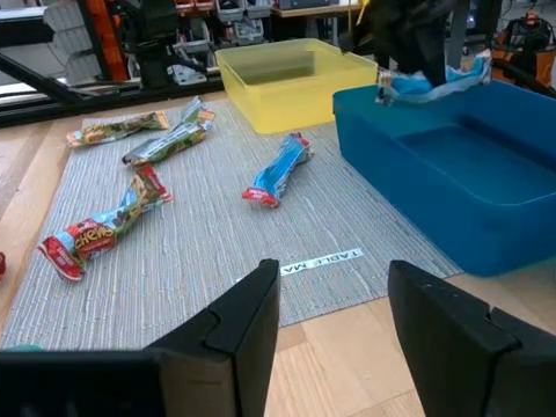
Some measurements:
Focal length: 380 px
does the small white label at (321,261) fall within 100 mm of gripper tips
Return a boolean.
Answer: False
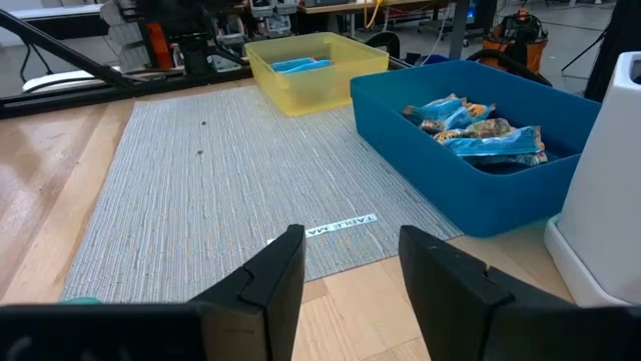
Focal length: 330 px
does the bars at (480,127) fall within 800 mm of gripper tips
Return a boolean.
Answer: True
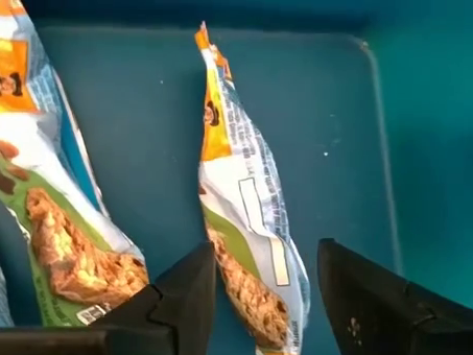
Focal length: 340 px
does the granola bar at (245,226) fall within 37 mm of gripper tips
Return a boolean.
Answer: True
